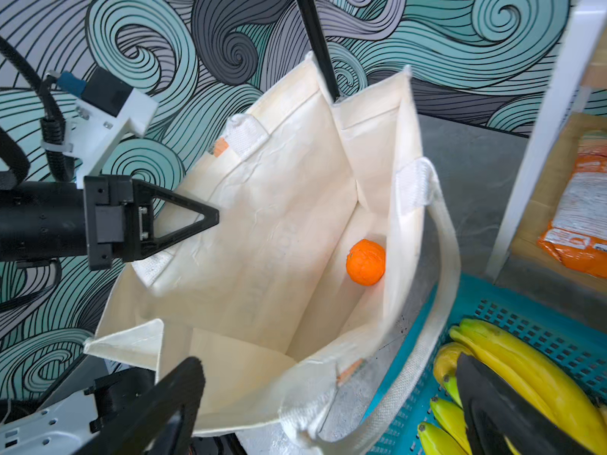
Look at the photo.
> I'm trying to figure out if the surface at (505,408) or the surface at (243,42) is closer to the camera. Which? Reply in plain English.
It looks like the surface at (505,408) is nearer.
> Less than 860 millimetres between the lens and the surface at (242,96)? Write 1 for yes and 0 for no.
1
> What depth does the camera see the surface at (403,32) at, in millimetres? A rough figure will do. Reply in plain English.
528 millimetres from the camera.
